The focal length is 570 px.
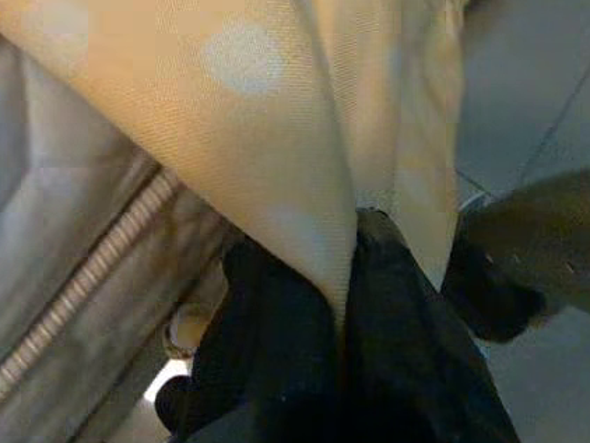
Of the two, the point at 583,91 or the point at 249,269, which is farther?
the point at 583,91

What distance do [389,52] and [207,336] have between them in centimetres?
5.7

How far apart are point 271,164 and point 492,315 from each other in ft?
1.179

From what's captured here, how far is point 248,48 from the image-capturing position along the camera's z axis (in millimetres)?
67

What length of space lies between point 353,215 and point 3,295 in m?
0.135

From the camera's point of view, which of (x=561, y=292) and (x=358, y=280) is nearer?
(x=358, y=280)

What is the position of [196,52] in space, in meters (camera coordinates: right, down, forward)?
(-0.012, -0.020, 0.065)

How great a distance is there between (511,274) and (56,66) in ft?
1.127

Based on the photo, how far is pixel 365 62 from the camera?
8.9 cm

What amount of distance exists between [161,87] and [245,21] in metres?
0.013

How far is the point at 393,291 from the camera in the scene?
6.7cm

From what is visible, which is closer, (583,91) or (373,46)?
(373,46)

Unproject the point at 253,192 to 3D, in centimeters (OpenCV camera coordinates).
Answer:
(-0.5, -0.3, 6.7)

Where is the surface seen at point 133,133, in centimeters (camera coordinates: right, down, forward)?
(-1.9, -1.0, 6.6)

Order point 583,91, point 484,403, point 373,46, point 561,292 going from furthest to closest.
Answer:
point 583,91 → point 561,292 → point 373,46 → point 484,403

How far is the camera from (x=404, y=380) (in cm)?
6.2

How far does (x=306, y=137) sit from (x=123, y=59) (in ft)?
0.077

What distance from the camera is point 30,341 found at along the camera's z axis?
0.627 feet

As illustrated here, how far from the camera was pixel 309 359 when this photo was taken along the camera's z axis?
0.200 ft

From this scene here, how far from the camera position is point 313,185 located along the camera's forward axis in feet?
0.225

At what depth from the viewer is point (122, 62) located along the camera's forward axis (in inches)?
2.55

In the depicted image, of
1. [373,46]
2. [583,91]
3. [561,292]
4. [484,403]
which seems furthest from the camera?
[583,91]

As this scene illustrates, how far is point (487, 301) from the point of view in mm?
388
